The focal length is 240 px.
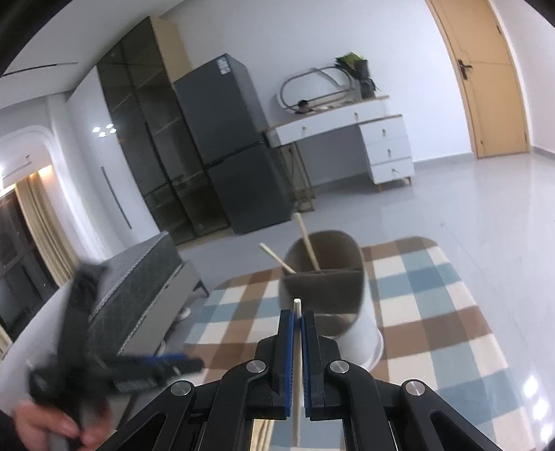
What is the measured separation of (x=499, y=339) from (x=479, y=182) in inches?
55.41

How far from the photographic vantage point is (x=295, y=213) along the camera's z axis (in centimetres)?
197.4

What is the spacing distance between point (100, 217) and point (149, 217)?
2.339 feet

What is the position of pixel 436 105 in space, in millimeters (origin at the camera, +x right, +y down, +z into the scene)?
(1397, -1157, 1678)

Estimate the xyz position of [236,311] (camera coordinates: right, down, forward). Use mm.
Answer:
(-95, 189, 517)

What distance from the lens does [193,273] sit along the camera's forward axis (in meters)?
1.220

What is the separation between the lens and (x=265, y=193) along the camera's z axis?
71.39 inches

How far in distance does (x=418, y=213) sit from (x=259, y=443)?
4.612ft

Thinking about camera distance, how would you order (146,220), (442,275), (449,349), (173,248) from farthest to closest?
(146,220), (173,248), (442,275), (449,349)

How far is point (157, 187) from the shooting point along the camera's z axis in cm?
204.2

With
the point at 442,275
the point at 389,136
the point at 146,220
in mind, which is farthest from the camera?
the point at 146,220

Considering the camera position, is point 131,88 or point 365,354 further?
point 131,88

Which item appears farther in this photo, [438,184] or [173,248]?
[438,184]

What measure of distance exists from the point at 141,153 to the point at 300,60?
1.602m

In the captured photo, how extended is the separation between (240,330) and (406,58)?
2.355m

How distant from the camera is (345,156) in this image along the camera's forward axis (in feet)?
6.871

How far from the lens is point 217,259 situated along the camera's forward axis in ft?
5.708

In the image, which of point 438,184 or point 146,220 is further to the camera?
point 146,220

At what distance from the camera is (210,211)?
2.056 meters

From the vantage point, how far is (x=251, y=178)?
1.772 meters

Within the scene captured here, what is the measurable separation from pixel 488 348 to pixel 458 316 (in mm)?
78

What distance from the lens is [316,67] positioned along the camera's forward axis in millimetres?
1771

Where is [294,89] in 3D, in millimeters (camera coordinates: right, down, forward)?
(117, -1177, 1856)
